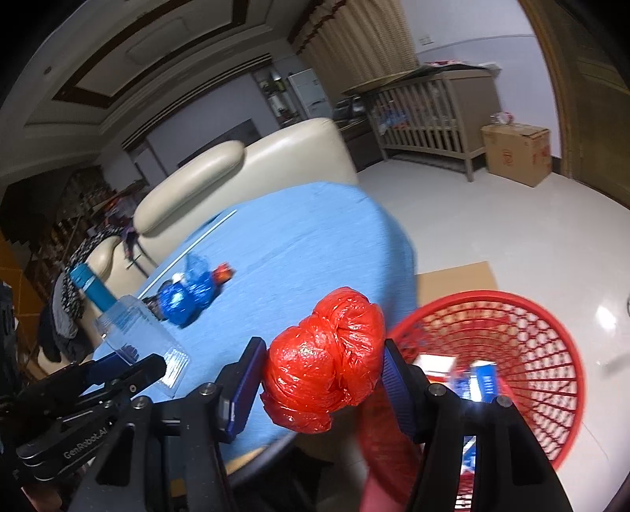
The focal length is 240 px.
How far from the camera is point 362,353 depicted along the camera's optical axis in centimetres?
10.5

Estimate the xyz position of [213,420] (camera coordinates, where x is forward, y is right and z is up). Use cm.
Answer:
(6.2, -3.3, -4.5)

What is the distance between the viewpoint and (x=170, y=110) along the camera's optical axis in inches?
118.60

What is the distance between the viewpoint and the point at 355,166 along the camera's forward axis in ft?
8.031

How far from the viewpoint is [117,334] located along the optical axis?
116mm

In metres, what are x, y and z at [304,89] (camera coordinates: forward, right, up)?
(3.405, -0.257, 3.408)

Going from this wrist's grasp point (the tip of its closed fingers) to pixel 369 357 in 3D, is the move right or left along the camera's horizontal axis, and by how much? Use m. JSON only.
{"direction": "right", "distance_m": 0.022}

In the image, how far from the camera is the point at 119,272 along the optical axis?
79.5 cm

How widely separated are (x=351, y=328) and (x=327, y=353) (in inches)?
0.67

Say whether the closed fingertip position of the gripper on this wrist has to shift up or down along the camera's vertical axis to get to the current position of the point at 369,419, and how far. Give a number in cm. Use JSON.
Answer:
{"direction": "down", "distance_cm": 9.6}

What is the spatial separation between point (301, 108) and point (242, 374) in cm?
480.6

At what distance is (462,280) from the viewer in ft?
1.308

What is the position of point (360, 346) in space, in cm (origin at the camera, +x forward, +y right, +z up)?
(10.7, 1.9, -3.1)

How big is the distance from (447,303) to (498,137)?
1763mm

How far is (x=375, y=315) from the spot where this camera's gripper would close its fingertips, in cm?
3.4

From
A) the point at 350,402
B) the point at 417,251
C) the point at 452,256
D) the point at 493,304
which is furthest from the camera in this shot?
the point at 417,251

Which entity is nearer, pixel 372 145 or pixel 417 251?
pixel 417 251

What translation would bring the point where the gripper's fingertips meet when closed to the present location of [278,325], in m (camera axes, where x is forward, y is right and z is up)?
(0.143, -0.047, -0.018)

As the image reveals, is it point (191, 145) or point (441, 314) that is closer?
point (441, 314)

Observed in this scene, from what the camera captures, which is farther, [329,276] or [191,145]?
[191,145]

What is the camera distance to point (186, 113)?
10.604 ft

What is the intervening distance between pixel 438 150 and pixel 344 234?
72.40 inches

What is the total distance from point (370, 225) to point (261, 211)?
1.328 ft

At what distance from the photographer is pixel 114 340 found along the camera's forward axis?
0.371 feet

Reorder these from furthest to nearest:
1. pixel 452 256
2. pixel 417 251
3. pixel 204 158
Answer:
pixel 417 251 > pixel 452 256 > pixel 204 158

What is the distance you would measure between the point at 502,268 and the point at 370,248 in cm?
95.4

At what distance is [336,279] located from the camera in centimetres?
28.9
